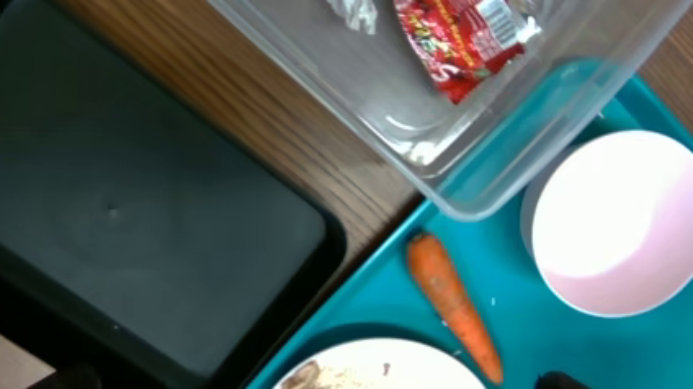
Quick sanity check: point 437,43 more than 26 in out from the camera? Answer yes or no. no
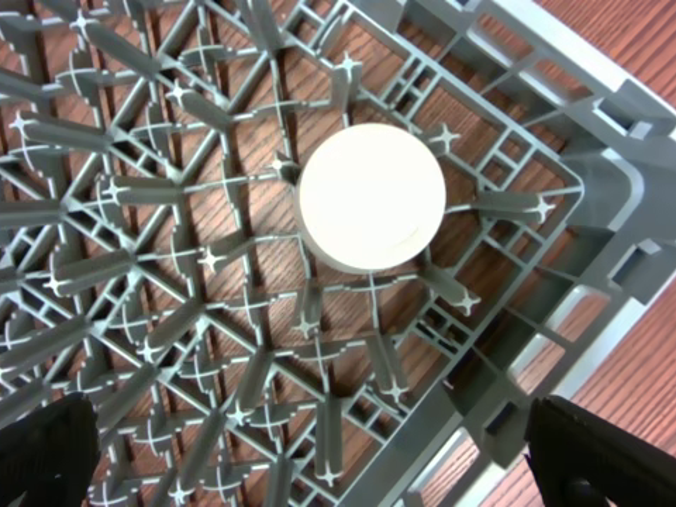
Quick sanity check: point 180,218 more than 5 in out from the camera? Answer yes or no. yes
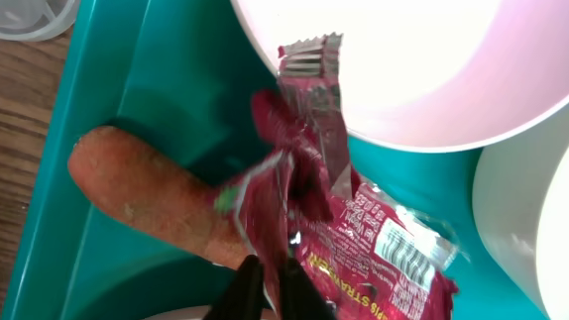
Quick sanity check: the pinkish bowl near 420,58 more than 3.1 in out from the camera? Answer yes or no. yes
